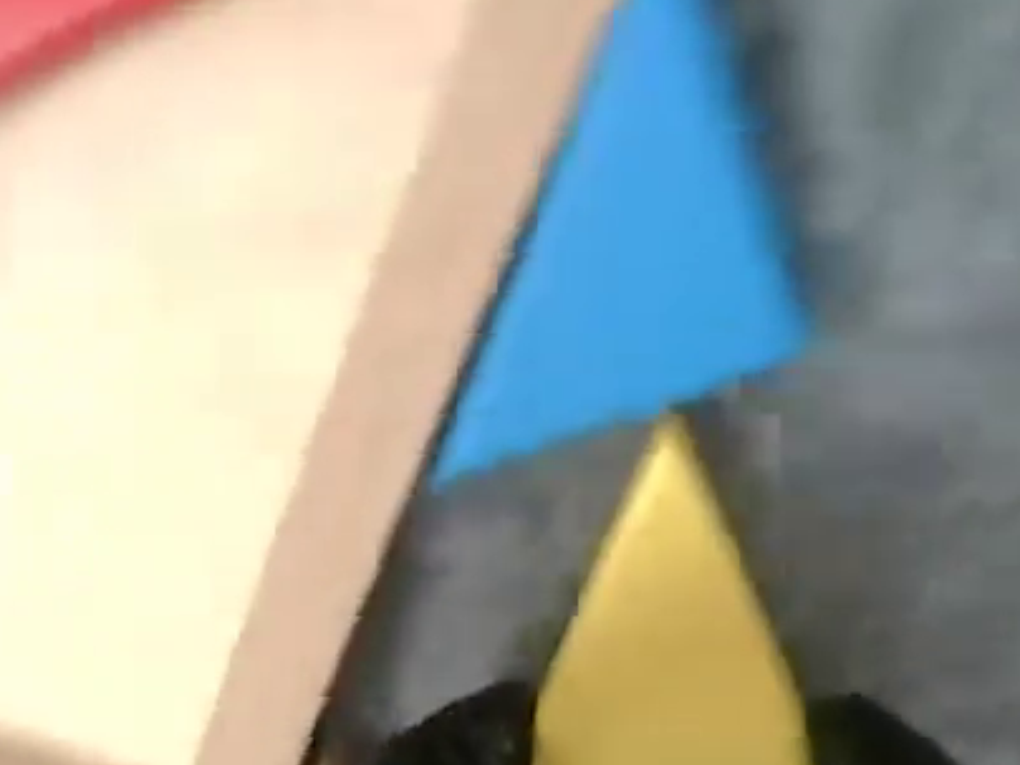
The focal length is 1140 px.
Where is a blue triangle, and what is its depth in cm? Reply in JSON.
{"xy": [637, 284], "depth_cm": 9.1}
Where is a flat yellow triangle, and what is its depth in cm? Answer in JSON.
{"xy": [672, 662], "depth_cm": 11.1}
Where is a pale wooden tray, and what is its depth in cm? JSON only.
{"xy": [364, 372], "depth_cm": 9.5}
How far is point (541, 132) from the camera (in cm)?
8.7
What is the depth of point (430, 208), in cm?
8.9
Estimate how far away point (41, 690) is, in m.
0.117
